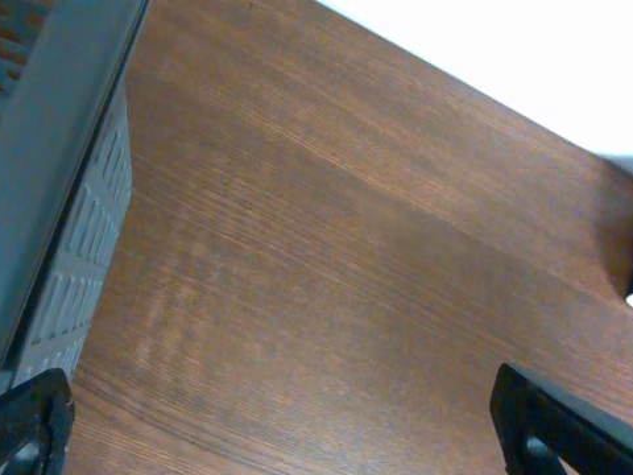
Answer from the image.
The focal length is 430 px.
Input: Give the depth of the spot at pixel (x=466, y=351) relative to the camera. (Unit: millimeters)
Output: 411 millimeters.
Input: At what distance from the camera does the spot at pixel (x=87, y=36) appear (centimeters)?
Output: 11.5 centimeters.
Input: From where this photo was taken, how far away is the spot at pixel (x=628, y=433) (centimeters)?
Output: 6.8 centimeters.
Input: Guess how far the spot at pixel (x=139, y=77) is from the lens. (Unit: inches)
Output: 14.5 inches.
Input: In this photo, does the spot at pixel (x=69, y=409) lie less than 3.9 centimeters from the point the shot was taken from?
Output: No.
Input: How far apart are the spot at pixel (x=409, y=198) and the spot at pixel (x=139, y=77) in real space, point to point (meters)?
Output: 0.273 meters.
